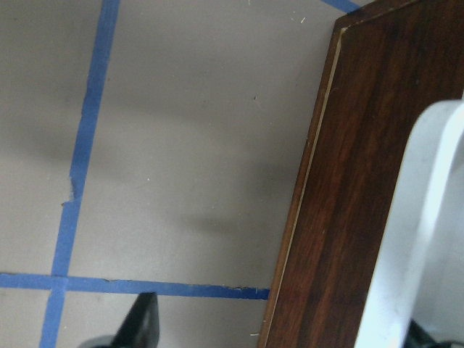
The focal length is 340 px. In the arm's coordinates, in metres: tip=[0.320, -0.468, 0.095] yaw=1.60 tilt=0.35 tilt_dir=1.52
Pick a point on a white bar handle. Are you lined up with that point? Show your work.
White bar handle: pixel (414, 239)
Where the gripper would land: (204, 237)
Error right in the picture ≈ 0.045 m
Error up in the picture ≈ 0.037 m
Picture right, in the arm's axes = (cos(yaw), sin(yaw)) = (cos(1.60), sin(1.60)) = (-0.029, 1.000)
Picture up, in the arm's axes = (-sin(yaw), cos(yaw)) = (-1.000, -0.029)
Move = error right * picture right + error up * picture up = 0.045 * (-0.029, 1.000) + 0.037 * (-1.000, -0.029) = (-0.038, 0.044) m
Target = tip + move = (0.320, -0.468) + (-0.038, 0.044) = (0.282, -0.424) m
Distance to move = sqrt((-0.038)^2 + 0.044^2) = 0.058 m
Lined up (within 0.02 m)? 0.058 >= 0.02, so no
